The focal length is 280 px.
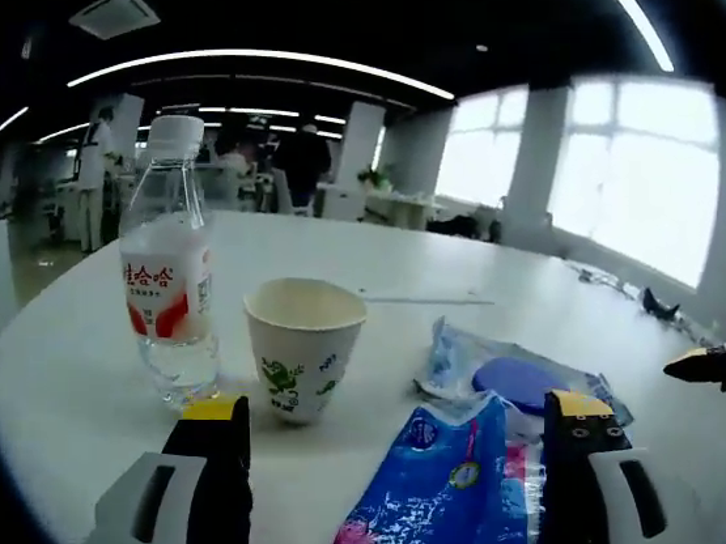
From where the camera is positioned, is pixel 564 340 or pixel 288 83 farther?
pixel 288 83

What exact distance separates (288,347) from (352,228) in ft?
2.348

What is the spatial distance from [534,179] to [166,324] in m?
3.206

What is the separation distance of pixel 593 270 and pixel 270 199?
7.912ft

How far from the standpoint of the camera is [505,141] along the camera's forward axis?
293.8 centimetres

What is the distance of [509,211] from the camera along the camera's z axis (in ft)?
4.178

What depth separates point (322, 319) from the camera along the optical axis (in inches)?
7.28

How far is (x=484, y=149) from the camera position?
3309mm

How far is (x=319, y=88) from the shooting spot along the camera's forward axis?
4599 millimetres

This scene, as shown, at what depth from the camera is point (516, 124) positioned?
2.736 meters

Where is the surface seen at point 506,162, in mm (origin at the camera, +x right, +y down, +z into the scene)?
(1756, -1382, 2934)

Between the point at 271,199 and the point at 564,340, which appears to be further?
the point at 271,199

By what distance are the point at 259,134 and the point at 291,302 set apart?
10.605ft

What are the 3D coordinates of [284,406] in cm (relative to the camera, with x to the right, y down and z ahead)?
(-5.0, 8.2, 15.3)

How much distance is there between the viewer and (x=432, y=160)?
4.523 metres

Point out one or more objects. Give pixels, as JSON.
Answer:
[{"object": "table", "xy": [60, 352]}]

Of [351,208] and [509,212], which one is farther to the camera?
[351,208]

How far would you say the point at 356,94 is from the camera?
4.867 metres
